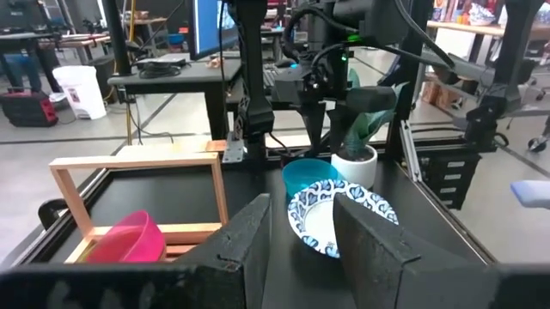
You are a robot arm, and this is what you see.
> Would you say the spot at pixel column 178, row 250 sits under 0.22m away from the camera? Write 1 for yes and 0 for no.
0
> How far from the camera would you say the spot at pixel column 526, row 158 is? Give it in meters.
2.45m
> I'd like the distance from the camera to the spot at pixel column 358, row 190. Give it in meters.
0.54m
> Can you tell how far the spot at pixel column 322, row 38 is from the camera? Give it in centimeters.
38cm
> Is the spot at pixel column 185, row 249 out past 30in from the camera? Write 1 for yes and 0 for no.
0
